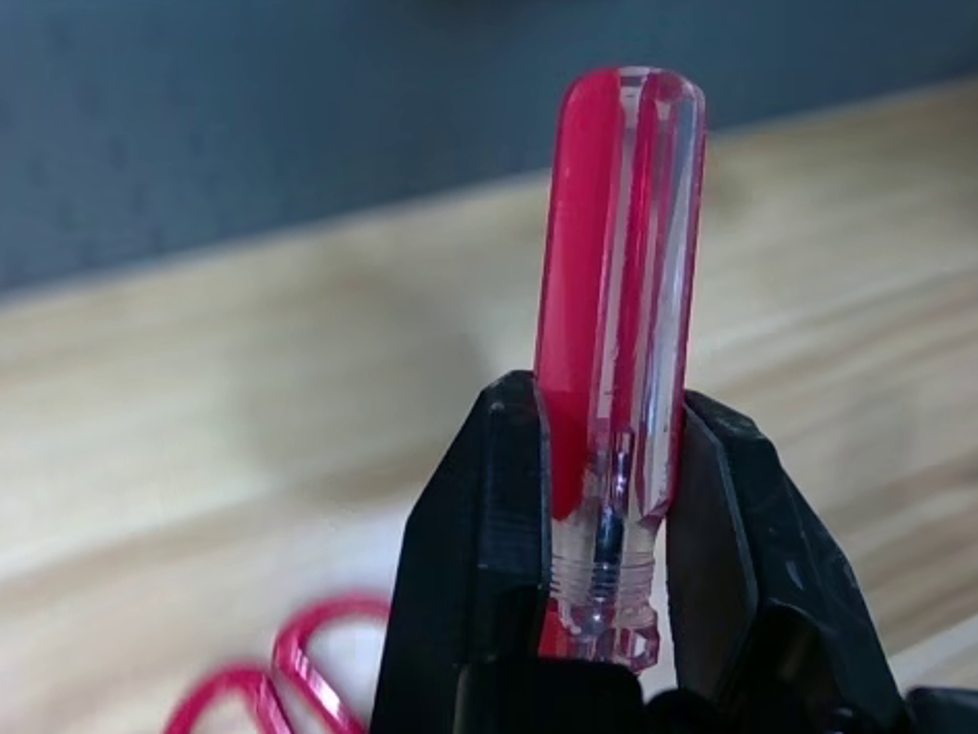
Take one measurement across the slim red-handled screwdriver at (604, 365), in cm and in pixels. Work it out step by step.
Physical span ≈ 2.0 cm
Endpoints: (536, 359), (683, 373)
Apparent span = √((683 - 536)² + (373 - 359)²) = 148 px
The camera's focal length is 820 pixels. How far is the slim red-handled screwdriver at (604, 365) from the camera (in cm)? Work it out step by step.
Depth = focal length × physical span / apparent span = 820 × 2.0 / 148 = 11.1 cm
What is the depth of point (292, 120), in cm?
27.9
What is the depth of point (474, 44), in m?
0.285
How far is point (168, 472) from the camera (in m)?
0.297
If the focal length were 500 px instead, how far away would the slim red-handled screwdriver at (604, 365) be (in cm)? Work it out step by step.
Depth = focal length × physical span / apparent span = 500 × 2.0 / 148 = 6.8 cm
